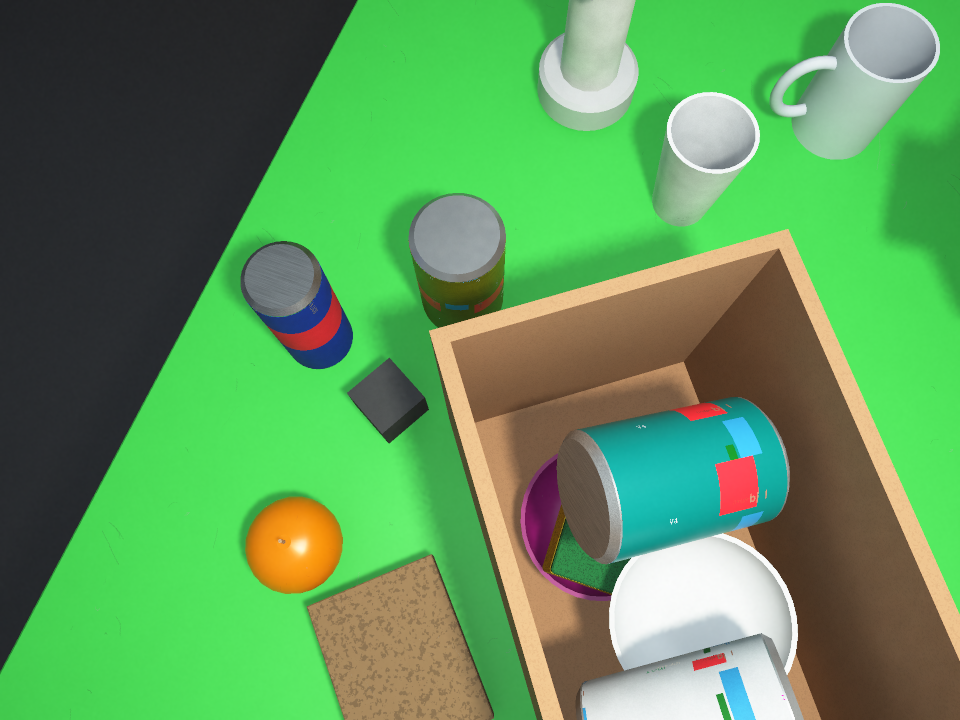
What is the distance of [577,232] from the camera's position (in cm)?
66.9

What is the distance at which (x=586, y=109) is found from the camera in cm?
66.4

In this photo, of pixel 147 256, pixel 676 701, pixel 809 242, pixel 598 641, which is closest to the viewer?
pixel 676 701

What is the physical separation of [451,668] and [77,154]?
1.354m

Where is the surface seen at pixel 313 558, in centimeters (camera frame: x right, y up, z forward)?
(-11.3, -13.5, 54.2)

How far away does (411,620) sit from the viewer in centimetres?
55.8

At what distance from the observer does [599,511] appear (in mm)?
415

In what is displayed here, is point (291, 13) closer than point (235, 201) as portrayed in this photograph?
No

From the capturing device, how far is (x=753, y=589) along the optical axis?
0.493 metres

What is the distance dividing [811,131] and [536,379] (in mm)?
339

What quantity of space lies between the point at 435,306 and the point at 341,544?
0.185m

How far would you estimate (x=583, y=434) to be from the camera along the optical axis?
427mm

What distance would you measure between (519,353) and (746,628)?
223 mm

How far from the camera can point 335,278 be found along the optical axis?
2.163 feet

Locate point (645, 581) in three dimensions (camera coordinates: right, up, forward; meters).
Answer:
(0.105, -0.140, 0.506)

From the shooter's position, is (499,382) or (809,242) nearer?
(499,382)

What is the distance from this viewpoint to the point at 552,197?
678 mm

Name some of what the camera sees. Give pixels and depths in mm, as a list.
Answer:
- block [389, 400]: 588 mm
- cup [705, 144]: 632 mm
